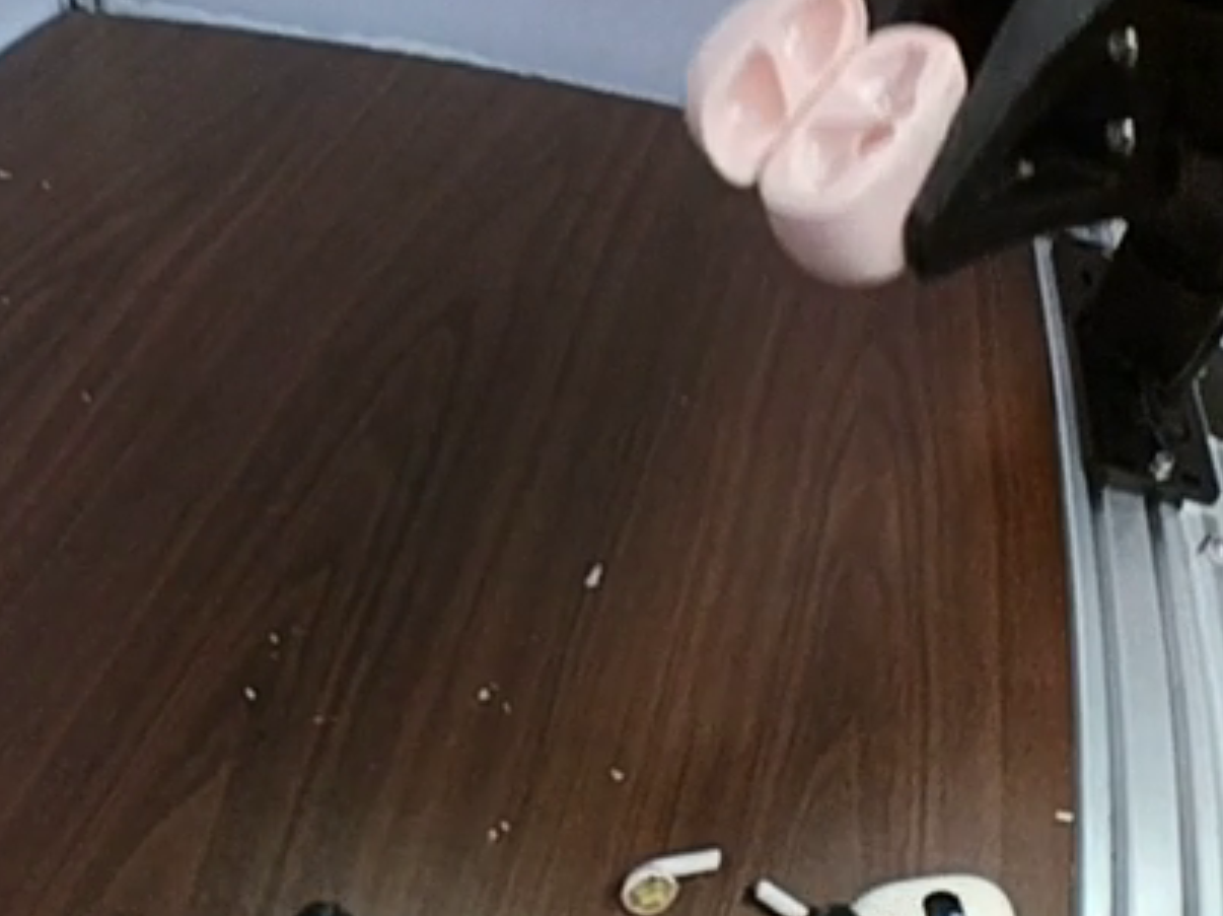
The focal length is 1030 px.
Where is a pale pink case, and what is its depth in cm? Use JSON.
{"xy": [829, 114], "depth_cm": 16.4}
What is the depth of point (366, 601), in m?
0.342
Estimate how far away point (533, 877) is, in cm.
27.8
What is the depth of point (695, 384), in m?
0.434
